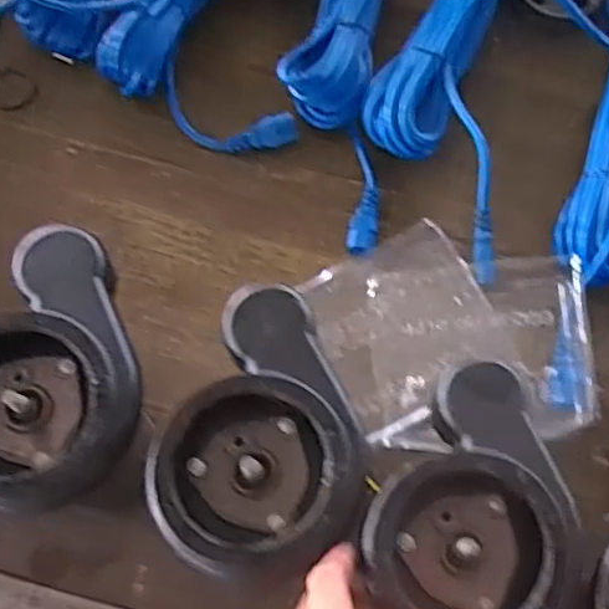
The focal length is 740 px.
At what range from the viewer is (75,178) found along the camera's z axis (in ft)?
2.350

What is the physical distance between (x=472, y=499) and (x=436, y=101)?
15.85 inches

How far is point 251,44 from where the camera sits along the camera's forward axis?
77.9 cm

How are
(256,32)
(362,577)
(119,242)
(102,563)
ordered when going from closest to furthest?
(362,577), (102,563), (119,242), (256,32)

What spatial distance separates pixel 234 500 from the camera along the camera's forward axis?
423mm

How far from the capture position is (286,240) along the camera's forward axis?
683 millimetres

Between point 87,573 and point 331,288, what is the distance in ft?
0.980

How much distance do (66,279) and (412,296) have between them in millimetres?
279

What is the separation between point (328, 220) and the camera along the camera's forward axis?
2.260ft

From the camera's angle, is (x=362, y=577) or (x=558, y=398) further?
(x=558, y=398)

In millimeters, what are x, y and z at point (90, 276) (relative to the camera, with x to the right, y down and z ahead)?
(-129, -16, 464)

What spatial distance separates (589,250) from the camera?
2.040 ft

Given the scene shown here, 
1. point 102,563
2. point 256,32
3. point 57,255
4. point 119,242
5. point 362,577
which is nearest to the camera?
point 362,577

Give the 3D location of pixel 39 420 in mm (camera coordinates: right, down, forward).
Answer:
(-159, 71, 453)

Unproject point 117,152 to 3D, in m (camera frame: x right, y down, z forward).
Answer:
(-0.174, -0.140, 0.728)

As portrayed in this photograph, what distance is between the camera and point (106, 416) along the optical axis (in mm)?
427

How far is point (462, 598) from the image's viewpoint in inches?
15.64

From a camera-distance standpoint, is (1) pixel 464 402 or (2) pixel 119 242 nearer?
(1) pixel 464 402

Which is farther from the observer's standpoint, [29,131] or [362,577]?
[29,131]

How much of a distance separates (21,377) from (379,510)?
0.233 metres

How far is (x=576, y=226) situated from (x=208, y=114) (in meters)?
0.358

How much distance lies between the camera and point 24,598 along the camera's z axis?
555 mm

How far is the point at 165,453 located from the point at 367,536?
12.2cm
